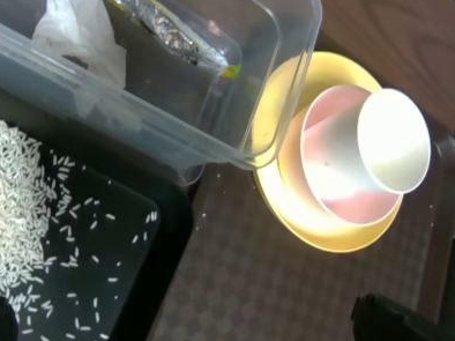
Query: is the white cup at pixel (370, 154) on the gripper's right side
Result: Yes.
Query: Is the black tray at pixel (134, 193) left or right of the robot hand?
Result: Left.
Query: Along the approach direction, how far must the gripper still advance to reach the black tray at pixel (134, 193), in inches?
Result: About 7.1 in.
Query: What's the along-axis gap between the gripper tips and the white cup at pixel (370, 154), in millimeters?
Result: About 185 mm.
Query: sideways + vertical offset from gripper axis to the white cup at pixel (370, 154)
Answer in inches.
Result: Right by 5.4 in, down by 1.2 in.
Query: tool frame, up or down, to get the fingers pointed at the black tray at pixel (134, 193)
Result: Down.
